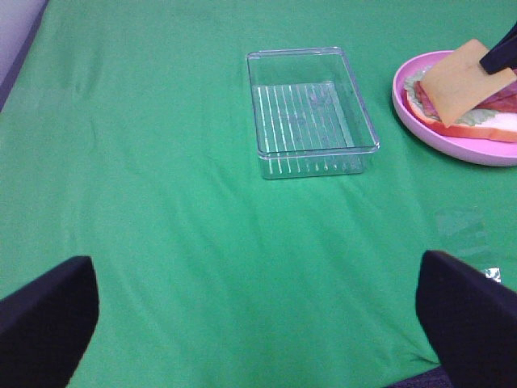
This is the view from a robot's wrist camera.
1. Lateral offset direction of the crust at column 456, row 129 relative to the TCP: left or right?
right
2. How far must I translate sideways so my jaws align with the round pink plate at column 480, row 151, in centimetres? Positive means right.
25.6
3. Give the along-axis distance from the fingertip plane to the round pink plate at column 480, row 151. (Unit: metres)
0.328
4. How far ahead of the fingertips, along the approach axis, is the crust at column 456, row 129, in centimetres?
37.0
